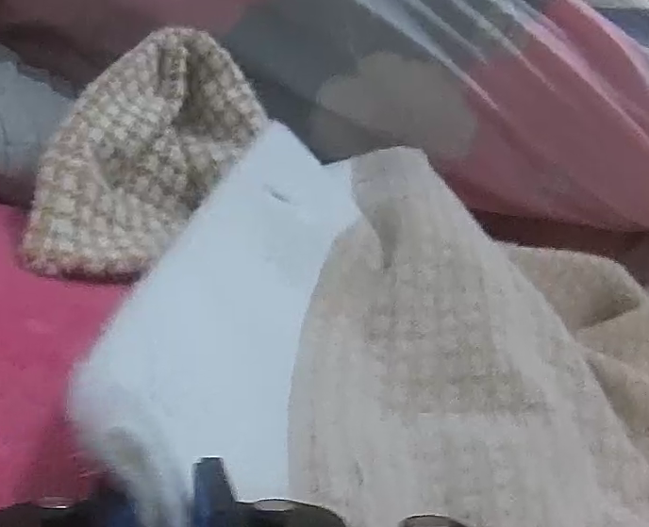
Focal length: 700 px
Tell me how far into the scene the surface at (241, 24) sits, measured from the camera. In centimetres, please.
43.5 cm

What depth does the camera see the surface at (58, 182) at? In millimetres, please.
287 mm

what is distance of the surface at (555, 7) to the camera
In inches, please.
19.0 in

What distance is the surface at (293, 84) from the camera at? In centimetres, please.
45.7 cm

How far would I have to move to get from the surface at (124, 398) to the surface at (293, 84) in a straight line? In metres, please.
0.362 m

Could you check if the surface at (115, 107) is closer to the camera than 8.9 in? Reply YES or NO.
NO

